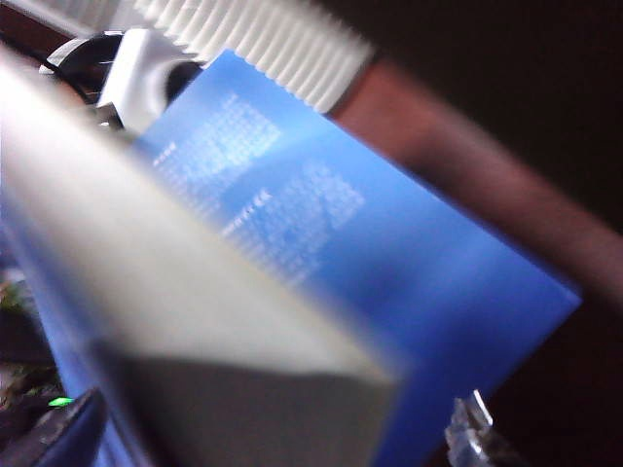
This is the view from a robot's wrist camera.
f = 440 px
Input: Is the spot at pixel <140, 55> nearer the camera than the spot at pixel <544, 258>, or is it the reverse?
Output: The spot at pixel <544, 258>.
Input: Give the depth of the spot at pixel <588, 389> relative to the camera.
Output: 0.177 metres.
Input: How distant is the spot at pixel <140, 55> from the spot at pixel <61, 426>?
Output: 0.497 metres.
Input: Estimate the extra distance from the camera to the spot at pixel <427, 123> compared with the spot at pixel <585, 386>.
Output: 0.130 metres.
Input: Please report the distance between the lens and the spot at pixel <135, 113>.
Output: 0.458 metres.
Input: The spot at pixel <61, 426> — depth?
Output: 0.082 metres.
Input: Judging from the image, how far is the spot at pixel <135, 113> from the spot at pixel <544, 258>?
Output: 0.408 metres.
Input: What's the straight distance from the spot at pixel <585, 386> over to the spot at pixel <427, 123>?
Output: 0.191 metres.
